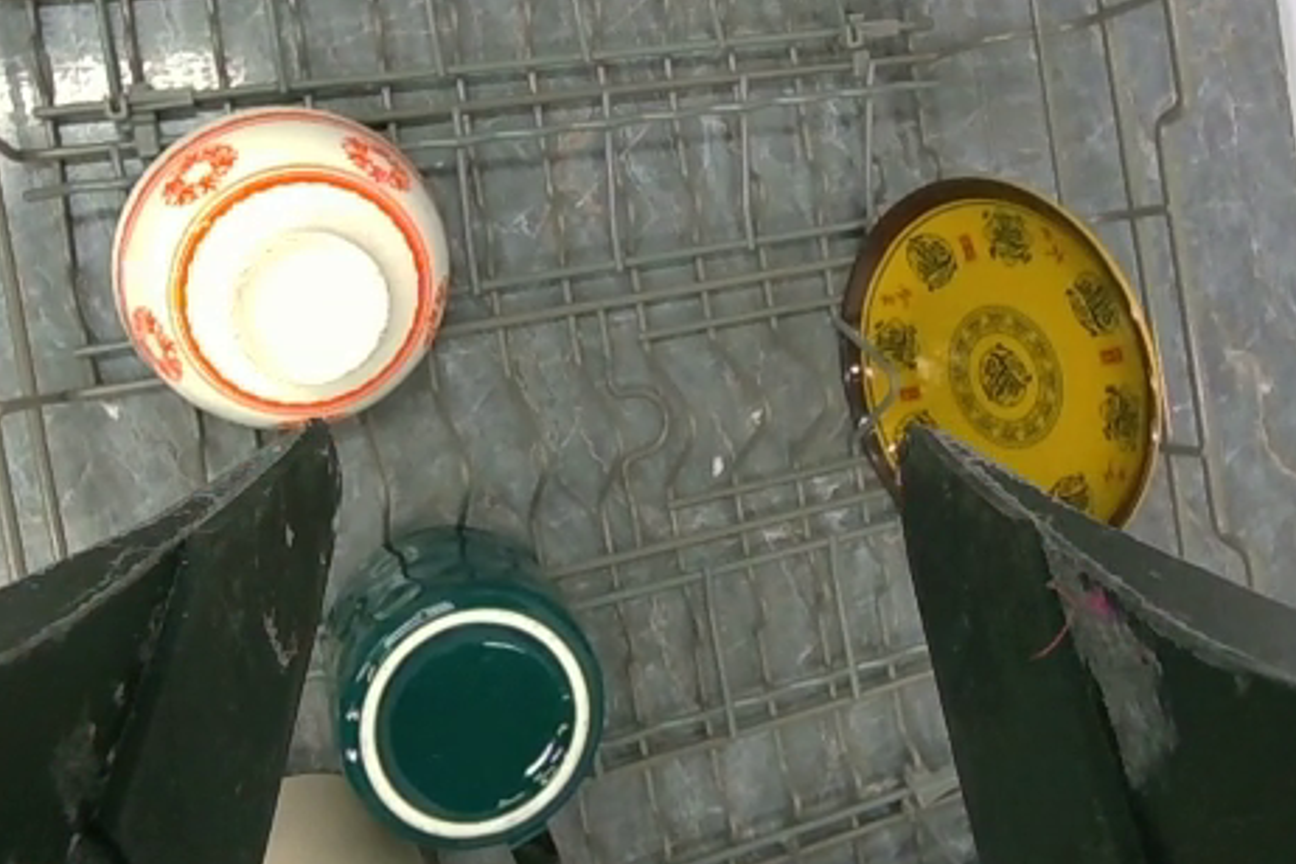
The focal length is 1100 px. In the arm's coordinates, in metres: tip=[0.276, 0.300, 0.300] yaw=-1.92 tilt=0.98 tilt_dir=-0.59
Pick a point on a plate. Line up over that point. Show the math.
Plate: pixel (994, 312)
Where the gripper would land: (371, 418)
Gap right in the image ≈ 0.223 m
Gap up in the image ≈ 0.040 m
Image right, in the arm's axes = (cos(yaw), sin(yaw)) = (cos(-1.92), sin(-1.92)) = (-0.342, -0.940)
Image up, in the arm's axes = (-sin(yaw), cos(yaw)) = (0.940, -0.342)
Move = gap right × image right + gap up × image up = 0.223 × (-0.342, -0.940) + 0.040 × (0.940, -0.342) = (-0.039, -0.223) m
Goal = tip + move = (0.276, 0.300) + (-0.039, -0.223) = (0.237, 0.077) m
Length of the move = √((-0.039)² + (-0.223)²) = 0.226 m
Lined up before the move (within 0.02 m)? 0.226 ≥ 0.02, so no
